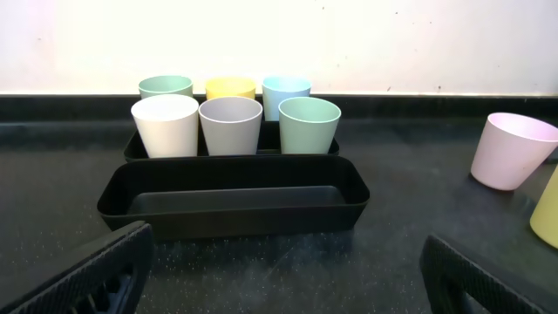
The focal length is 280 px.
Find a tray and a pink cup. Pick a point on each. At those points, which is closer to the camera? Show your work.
Tray: pixel (232, 217), depth ≈ 25.9 cm
Pink cup: pixel (512, 150), depth ≈ 33.4 cm
Comparison: 25.9 < 33.4
Closer to the camera: tray
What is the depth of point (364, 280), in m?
0.25
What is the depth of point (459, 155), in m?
0.44
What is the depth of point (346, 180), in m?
0.33
